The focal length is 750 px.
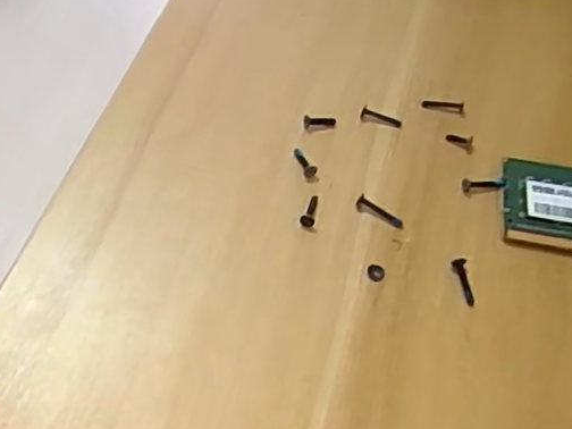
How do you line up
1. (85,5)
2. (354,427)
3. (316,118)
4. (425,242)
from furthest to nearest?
(85,5), (316,118), (425,242), (354,427)

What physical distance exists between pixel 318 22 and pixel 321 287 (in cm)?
10.6

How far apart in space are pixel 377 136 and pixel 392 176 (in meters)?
0.01

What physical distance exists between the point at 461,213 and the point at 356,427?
0.07m

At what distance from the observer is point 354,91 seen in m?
0.24

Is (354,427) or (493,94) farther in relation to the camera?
(493,94)

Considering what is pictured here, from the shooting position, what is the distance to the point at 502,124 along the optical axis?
9.49 inches

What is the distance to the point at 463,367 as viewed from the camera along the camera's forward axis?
19.1 centimetres

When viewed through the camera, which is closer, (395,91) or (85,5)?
(395,91)

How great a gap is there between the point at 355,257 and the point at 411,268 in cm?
1.5

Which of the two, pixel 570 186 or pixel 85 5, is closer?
pixel 570 186

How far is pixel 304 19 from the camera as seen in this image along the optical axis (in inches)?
10.46

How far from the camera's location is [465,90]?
248mm

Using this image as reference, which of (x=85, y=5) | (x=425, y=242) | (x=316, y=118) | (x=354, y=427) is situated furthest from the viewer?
(x=85, y=5)

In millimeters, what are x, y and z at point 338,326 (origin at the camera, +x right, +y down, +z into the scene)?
(13, 29, 196)

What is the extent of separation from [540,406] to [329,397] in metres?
0.05

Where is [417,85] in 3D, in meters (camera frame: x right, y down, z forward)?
(0.041, -0.041, 0.248)

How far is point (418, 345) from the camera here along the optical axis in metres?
0.20

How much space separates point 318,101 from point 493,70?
0.06 meters

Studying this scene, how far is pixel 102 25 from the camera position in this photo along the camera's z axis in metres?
1.47

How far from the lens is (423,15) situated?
0.894 ft

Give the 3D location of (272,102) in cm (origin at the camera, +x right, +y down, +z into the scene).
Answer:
(-0.4, -3.5, 24.0)

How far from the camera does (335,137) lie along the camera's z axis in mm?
236
